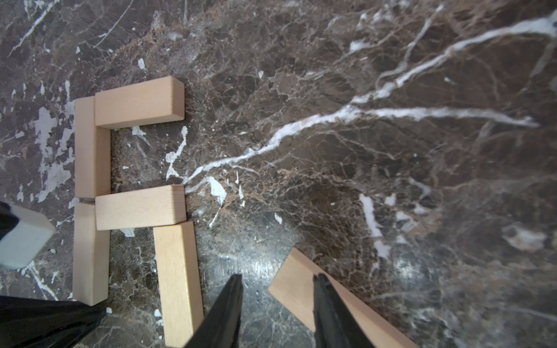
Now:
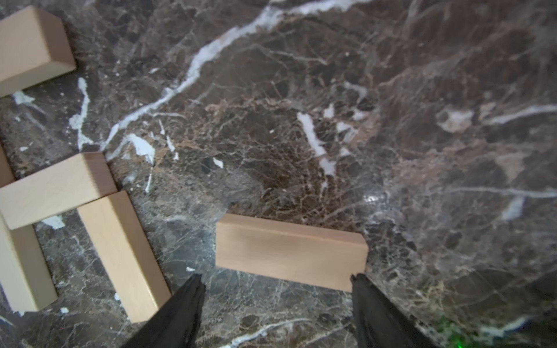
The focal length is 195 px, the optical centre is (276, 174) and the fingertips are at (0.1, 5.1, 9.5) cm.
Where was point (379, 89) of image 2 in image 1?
[443, 191]
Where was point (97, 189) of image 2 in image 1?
[174, 216]
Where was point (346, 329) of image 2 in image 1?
out of view
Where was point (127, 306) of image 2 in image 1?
[167, 327]
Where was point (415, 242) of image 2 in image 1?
out of view
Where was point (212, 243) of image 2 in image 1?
[255, 289]
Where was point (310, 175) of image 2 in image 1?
[363, 252]
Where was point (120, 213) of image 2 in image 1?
[185, 241]
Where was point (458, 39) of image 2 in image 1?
[531, 165]
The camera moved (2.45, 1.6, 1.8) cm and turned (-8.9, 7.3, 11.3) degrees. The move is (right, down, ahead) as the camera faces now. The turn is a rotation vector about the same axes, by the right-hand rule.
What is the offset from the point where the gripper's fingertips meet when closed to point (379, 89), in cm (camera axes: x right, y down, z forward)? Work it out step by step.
Same point in image 1: (443, 191)
Lens distortion: small, but non-square pixels can throw off triangulation
Estimated depth ≈ 10.4 cm
Right of the camera ≈ 5.5 cm
Down from the camera ≈ -4.2 cm
Offset = (right, down, depth) - fingertips = (5.5, -4.2, 10.4) - (0.1, 5.1, 9.5) = (5.4, -9.3, 0.9) cm
If I closed now, would that point be between the fingertips? no
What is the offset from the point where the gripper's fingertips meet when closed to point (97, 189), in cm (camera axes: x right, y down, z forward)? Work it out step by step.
Same point in image 1: (174, 216)
Lens distortion: small
Corrected for the turn = (174, 216) rotated by (8.9, -7.3, -11.3) degrees = (152, 210)
Parallax in x = 152 - 97 = 55 px
Pixels from centre = 152 - 276 = -124 px
Depth = (focal length × move right - pixels from centre × move ahead) / parallax = (195 × 2.45 - (-124) × 1.8) / 55 = (477.75 - (-223.2)) / 55 = 700.95 / 55 = 12.7 cm
Right of the camera = (x - centre x) × depth / focal length = (97 - 276) × 12.7 / 195 = -11.7 cm
Down from the camera = (y - centre y) × depth / focal length = (189 - 174) × 12.7 / 195 = 1.0 cm
Offset = (right, down, depth) - fingertips = (-11.7, 1.0, 12.7) - (0.1, 5.1, 9.5) = (-11.8, -4.1, 3.2) cm
If I closed now, would that point be between the fingertips? no
